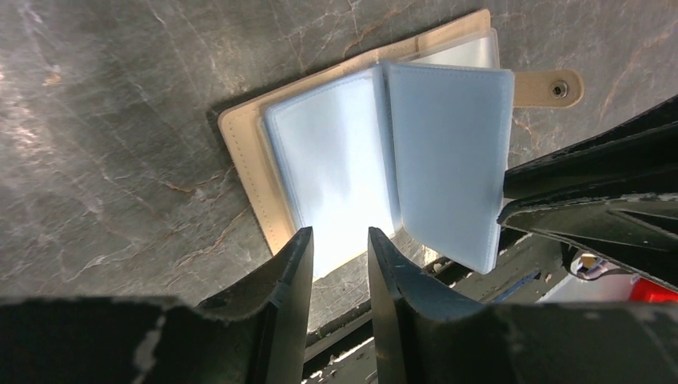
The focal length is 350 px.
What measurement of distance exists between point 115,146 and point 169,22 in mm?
46

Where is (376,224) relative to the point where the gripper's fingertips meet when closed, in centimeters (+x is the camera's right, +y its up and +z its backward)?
(2.0, 0.1, -4.7)

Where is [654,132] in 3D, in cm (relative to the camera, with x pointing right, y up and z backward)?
(10.3, 2.0, -11.4)

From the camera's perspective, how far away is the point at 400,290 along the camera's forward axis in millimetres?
82

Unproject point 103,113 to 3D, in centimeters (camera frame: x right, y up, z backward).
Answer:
(-8.0, 2.7, -11.3)

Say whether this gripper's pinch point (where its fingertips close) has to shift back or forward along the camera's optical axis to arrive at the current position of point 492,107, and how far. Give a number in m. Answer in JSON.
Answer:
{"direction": "back", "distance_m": 0.024}

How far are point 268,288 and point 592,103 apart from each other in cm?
34.2

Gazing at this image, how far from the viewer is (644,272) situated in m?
0.133

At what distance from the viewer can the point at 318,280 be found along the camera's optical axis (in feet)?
0.642

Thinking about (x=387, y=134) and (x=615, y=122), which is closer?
(x=387, y=134)

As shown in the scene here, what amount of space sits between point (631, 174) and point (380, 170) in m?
0.102

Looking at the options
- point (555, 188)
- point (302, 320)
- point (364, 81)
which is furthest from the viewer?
point (364, 81)

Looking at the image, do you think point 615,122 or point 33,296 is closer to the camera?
point 33,296

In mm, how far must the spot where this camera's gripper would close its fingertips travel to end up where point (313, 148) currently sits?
40

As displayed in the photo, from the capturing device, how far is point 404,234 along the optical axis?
0.737ft

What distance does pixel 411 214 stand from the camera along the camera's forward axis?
192mm

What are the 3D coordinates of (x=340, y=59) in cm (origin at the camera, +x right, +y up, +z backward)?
(-0.2, 6.0, -15.4)

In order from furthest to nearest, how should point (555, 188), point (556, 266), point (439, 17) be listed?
point (556, 266) > point (439, 17) > point (555, 188)

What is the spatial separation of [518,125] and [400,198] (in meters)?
0.124

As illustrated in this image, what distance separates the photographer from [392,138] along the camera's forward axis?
17.8 cm

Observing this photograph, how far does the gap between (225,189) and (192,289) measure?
4.9 cm

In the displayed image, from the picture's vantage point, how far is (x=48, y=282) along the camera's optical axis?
0.122 m

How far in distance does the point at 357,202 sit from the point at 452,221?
4.8cm

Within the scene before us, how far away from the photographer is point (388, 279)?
3.55 inches

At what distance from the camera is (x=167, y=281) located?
14.6cm

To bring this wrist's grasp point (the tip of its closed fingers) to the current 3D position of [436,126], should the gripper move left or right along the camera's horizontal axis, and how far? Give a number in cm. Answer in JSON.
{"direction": "right", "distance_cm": 4.2}
